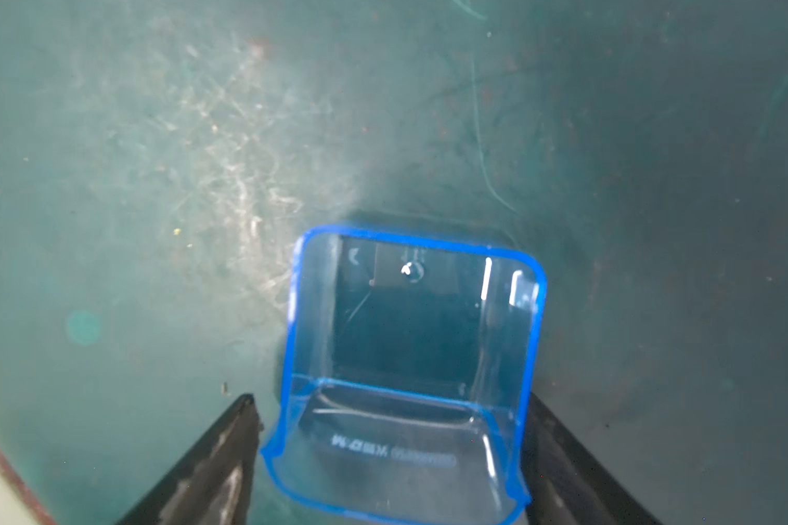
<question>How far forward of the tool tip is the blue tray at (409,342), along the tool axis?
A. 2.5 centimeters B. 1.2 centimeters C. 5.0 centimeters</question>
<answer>B</answer>
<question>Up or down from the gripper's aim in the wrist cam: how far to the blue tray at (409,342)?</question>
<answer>up 1.2 centimeters</answer>
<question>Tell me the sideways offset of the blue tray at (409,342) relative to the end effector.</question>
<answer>right 0.8 centimeters</answer>
